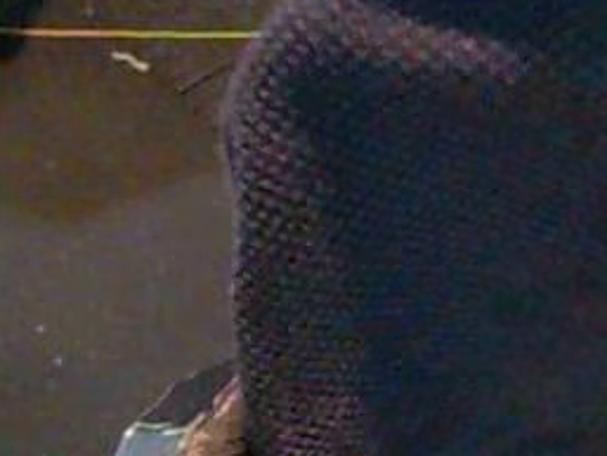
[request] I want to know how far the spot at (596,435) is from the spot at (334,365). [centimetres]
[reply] 3.7
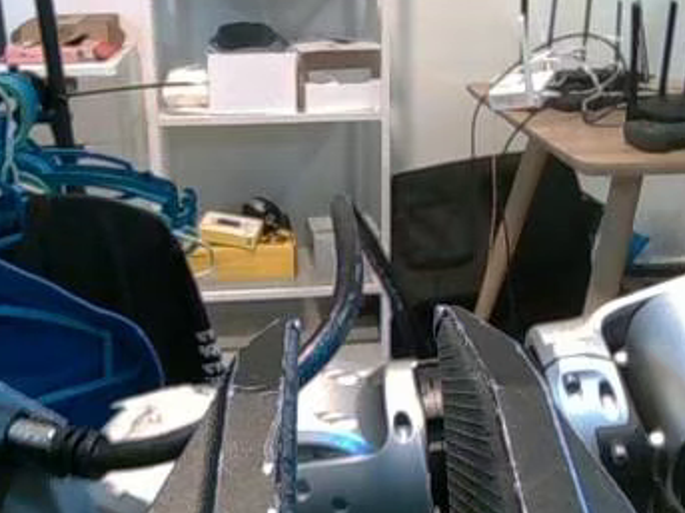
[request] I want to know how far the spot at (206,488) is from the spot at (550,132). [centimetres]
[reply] 132.2
